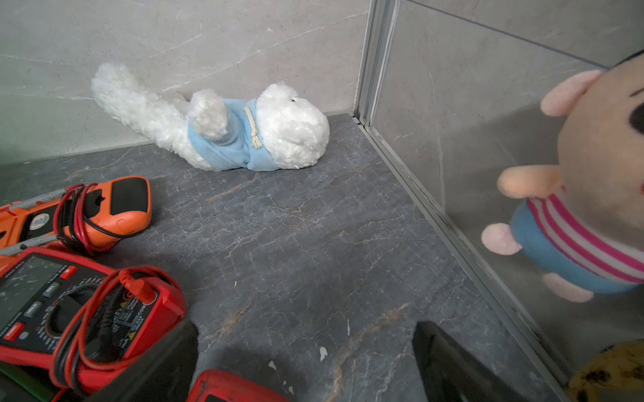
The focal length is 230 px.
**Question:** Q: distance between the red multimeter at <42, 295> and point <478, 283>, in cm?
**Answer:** 41.9 cm.

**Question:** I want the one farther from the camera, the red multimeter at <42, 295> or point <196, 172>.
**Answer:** Point <196, 172>.

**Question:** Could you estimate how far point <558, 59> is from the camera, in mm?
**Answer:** 209 mm.

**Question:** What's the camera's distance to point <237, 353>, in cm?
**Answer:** 20.9 cm.

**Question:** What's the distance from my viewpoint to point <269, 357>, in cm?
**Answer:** 20.7 cm.

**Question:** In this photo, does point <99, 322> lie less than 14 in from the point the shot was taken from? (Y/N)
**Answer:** Y.

